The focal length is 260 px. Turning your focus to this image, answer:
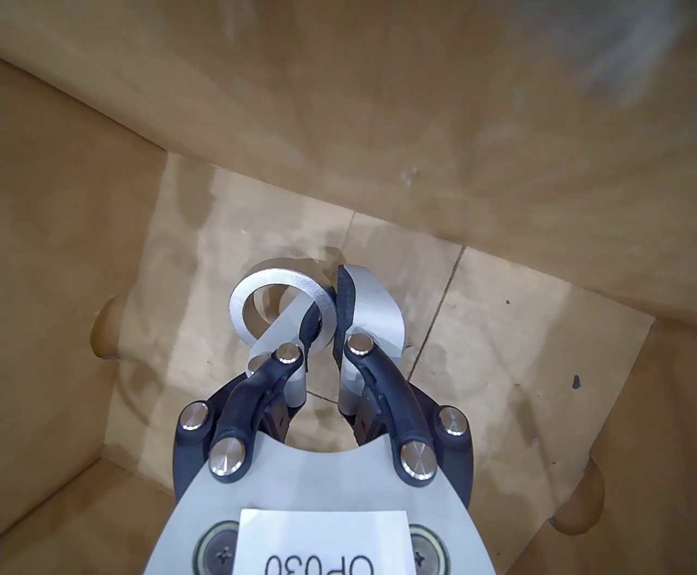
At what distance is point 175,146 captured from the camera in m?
0.13

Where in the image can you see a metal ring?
(271,279)

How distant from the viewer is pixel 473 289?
0.14 metres

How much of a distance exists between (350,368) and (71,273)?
134mm

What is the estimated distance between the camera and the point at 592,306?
0.422 feet

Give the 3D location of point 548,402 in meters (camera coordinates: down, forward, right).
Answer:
(0.069, 0.135, 0.119)

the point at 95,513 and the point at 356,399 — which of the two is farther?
the point at 95,513

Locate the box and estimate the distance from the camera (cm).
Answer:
(492, 348), 13.6 cm

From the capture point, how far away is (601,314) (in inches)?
5.07

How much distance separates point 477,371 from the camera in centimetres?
13.8

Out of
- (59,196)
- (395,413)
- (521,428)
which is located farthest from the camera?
(521,428)

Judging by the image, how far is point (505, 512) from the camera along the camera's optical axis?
0.469ft

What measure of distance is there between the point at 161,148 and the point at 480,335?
0.657ft

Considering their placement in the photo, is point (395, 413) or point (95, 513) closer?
point (395, 413)

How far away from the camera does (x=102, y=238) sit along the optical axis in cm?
12.5

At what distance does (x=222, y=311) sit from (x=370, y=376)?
0.11 meters

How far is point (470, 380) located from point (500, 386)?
1.7 centimetres

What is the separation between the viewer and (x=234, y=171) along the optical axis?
141 millimetres

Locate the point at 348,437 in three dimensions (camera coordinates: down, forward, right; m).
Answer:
(0.096, 0.155, 0.008)
